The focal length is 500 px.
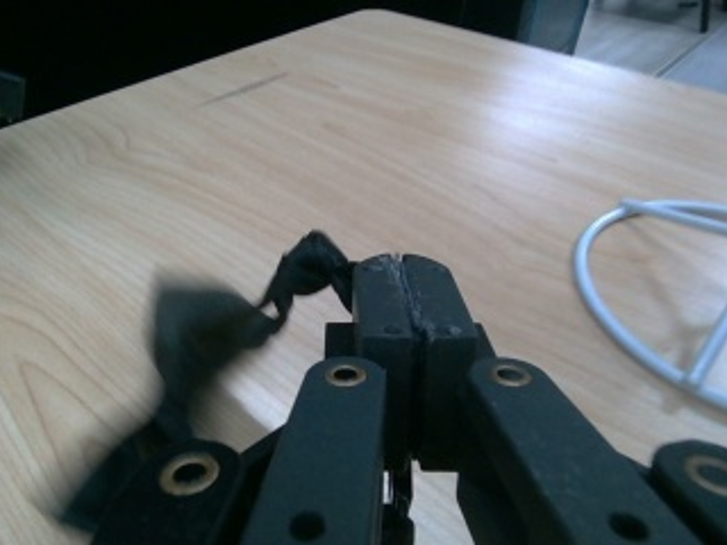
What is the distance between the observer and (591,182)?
284 millimetres

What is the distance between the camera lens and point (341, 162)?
0.977 feet

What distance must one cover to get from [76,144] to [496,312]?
0.916 feet

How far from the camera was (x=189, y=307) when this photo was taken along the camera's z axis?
0.209 metres

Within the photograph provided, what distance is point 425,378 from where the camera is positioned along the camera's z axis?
0.256 ft

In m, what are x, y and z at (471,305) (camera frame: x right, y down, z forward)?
(0.046, 0.014, 0.212)

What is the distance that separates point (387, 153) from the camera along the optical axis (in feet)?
1.004

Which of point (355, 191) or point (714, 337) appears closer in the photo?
point (714, 337)

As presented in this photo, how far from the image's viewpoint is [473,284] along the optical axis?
0.726 feet

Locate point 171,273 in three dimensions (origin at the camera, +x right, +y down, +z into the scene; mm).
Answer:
(-87, 1, 224)

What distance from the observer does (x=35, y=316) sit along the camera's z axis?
0.204m

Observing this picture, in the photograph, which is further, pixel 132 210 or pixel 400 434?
pixel 132 210

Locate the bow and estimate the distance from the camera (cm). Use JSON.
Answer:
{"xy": [201, 330], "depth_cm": 20.0}

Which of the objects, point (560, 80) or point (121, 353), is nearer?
point (121, 353)

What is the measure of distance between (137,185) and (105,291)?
0.087m

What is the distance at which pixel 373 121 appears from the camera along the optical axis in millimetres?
339

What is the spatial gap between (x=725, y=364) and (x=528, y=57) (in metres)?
0.329

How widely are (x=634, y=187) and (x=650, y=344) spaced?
0.396ft
